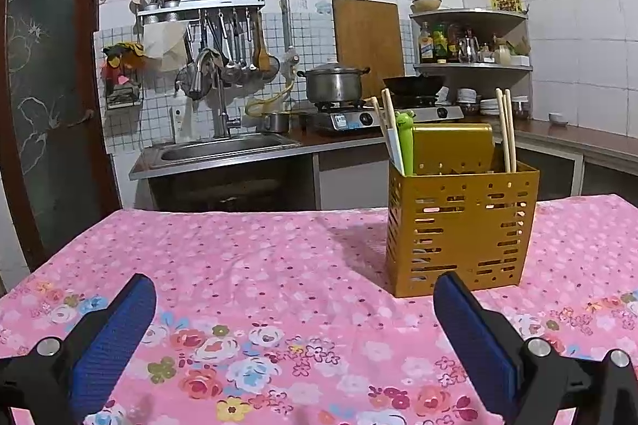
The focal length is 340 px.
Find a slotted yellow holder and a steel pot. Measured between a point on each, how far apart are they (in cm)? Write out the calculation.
Slotted yellow holder: at (471, 224), depth ≈ 29.3 cm
Steel pot: at (330, 81), depth ≈ 134.9 cm
Offset in the image plane ≈ 45.7 cm
Depth offset = 134.9 − 29.3 = 105.6 cm
Distance = √(offset in the image plane² + depth offset²) = √(45.7² + 105.6²) = 115.1 cm
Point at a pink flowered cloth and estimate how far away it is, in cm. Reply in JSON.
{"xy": [288, 402], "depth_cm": 20.9}
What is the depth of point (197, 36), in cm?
142.0
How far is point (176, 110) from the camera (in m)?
1.455
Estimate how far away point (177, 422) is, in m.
0.186
